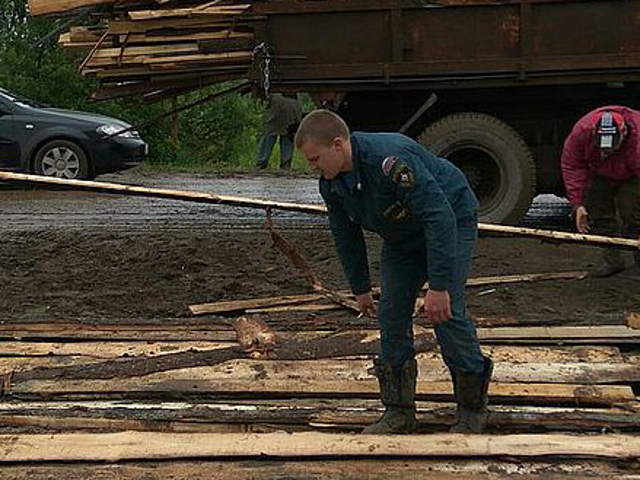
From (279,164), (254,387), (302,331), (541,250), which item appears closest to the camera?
(254,387)

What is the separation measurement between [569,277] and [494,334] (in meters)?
1.73

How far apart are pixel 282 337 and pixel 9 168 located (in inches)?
318

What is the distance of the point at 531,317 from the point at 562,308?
522 mm

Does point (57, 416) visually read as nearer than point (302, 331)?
Yes

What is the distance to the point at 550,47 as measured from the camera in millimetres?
9281

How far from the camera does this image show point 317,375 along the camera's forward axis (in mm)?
5799

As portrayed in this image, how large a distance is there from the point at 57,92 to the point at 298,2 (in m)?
11.0

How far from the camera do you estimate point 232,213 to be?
12.1m

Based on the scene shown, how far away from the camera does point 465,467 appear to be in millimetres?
4644

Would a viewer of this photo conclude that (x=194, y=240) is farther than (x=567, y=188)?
Yes

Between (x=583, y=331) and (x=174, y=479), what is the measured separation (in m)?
3.02

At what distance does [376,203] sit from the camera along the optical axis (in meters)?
4.79

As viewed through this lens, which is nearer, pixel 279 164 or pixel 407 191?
pixel 407 191

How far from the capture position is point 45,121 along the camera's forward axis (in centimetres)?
1358

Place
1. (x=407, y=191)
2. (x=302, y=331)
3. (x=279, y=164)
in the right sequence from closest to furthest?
(x=407, y=191)
(x=302, y=331)
(x=279, y=164)

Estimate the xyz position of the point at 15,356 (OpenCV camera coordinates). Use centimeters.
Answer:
(-177, 67, 621)

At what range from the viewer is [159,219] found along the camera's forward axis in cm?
1142

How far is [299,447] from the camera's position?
4773mm

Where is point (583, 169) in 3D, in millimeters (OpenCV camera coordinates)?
(1932, -516, 7878)

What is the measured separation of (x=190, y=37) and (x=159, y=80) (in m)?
0.59

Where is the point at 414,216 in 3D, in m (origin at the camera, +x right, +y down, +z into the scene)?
(0.42, -0.11, 4.80)

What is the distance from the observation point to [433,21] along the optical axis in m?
9.30
